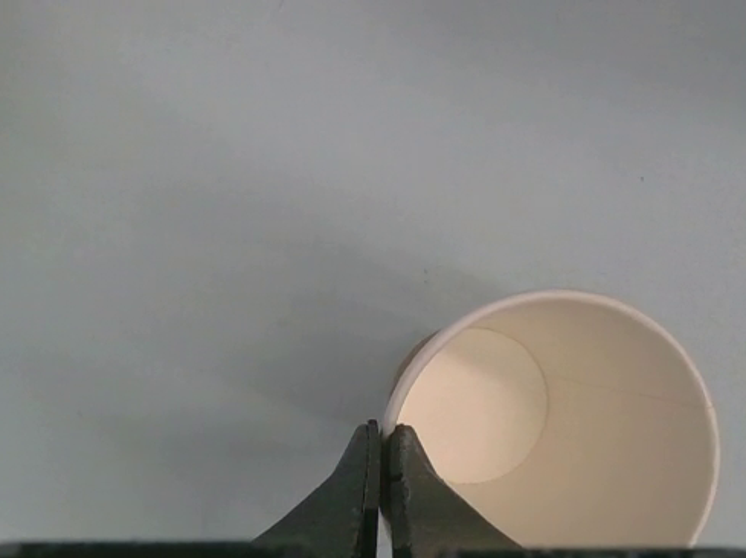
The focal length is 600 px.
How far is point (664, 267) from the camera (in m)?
0.253
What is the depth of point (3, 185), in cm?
26.3
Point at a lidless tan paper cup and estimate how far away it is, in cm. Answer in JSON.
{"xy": [562, 412], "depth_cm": 21.0}
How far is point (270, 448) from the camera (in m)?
0.263
